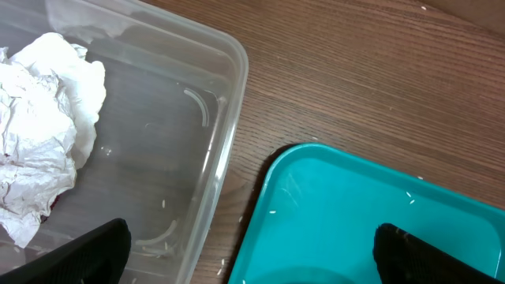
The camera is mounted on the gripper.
Operator: Does the part of the teal tray at (332, 194) lie within pixel columns width / 2 to width?
[A] yes [B] no
Robot: A
Operator: Left or right: which direction should I push the teal tray at (332, 194) to close its gap with the photo's centre line?
[A] left [B] right
Robot: A
